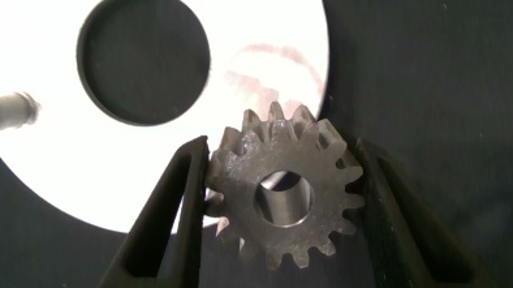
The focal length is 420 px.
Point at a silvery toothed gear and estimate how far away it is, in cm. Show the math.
Pixel: (268, 219)
Edges: (284, 117), (284, 253)
Size in the image = 253 - 117 = 136 px
Real size: about 3.5 cm
Depth = focal length * real size / size in the image = 420 * 3.5 / 136 = 10.8 cm
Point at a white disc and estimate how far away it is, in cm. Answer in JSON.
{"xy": [90, 159], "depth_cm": 16.6}
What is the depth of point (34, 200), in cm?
17.5
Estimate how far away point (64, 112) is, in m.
0.16
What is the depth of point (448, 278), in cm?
8.3
